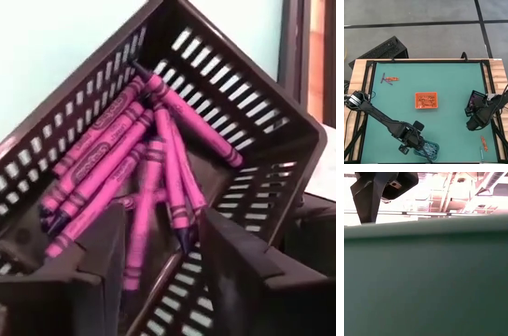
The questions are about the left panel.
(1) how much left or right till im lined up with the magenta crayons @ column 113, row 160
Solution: 23 mm left
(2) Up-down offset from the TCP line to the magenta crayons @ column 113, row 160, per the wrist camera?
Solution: 5 mm up
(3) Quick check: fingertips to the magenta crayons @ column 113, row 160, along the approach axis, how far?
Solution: 54 mm
